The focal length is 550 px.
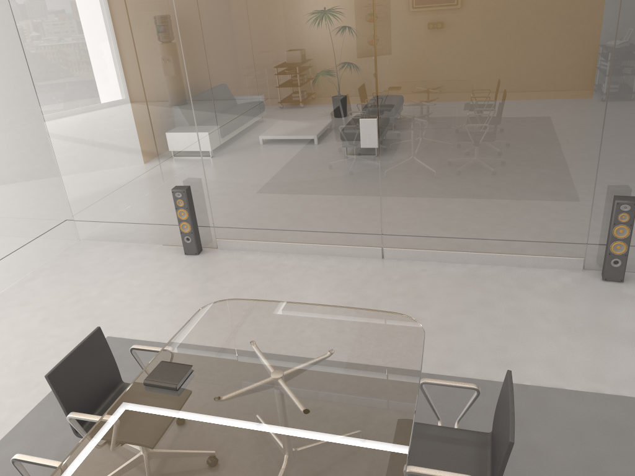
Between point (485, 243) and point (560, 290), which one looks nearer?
point (560, 290)

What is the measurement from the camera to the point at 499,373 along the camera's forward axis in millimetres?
3586

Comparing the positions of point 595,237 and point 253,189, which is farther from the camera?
point 253,189

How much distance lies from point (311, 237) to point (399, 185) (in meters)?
1.02

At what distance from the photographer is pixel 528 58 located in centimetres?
408

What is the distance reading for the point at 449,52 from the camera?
13.8 ft

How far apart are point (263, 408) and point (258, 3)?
3.35 m

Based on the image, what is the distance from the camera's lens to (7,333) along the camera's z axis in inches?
178

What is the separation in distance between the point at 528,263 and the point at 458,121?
1.40 metres

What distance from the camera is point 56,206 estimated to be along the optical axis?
5.80 m

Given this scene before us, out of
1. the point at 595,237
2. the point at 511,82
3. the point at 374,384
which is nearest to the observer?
the point at 374,384

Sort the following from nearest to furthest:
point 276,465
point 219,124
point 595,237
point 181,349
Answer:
1. point 276,465
2. point 181,349
3. point 595,237
4. point 219,124

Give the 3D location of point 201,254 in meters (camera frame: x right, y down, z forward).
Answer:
(-1.17, 0.17, 5.56)

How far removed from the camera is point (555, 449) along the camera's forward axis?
2988 millimetres

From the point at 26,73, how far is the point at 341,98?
3.15m

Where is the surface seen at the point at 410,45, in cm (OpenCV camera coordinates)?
(72, -150, 427)

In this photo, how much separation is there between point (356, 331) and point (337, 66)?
2482mm

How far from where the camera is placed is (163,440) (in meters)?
2.31

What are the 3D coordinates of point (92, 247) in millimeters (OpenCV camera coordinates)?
(-2435, 104, 5941)

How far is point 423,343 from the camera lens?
9.07 ft

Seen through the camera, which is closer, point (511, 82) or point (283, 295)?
point (511, 82)

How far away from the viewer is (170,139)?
207 inches

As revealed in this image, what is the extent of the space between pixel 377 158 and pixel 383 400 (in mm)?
2727
